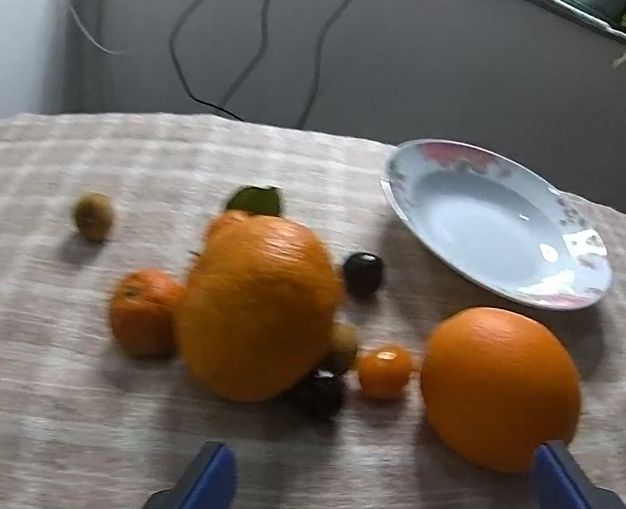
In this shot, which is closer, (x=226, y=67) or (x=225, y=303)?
(x=225, y=303)

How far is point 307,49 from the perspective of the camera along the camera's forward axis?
1.885ft

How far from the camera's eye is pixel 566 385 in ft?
0.47

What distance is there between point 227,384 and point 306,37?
53.8 centimetres

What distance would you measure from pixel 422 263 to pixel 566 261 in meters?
0.11

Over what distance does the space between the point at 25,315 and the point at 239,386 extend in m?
0.13

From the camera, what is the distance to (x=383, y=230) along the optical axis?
28.9 centimetres

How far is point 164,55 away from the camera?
562mm

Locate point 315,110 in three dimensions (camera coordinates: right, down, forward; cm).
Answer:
(-0.2, -22.4, 65.5)

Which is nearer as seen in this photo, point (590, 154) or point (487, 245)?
point (487, 245)

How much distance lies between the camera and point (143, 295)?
17.9 cm

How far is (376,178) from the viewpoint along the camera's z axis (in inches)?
13.28

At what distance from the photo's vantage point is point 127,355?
186mm

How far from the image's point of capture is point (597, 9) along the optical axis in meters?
0.53

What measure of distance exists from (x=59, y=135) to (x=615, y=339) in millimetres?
465

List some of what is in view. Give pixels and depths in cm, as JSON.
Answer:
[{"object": "dark cherry", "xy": [364, 273], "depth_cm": 23.0}, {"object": "floral white plate", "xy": [578, 283], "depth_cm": 25.4}, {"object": "small brown fruit", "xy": [93, 216], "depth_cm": 22.8}, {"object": "tangerine", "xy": [142, 312], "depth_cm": 17.6}, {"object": "tiny orange fruit", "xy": [385, 372], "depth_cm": 18.3}]

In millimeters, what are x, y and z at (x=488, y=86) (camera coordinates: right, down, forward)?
(262, -275, 614)

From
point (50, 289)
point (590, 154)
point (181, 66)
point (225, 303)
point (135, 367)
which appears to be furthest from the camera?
point (590, 154)
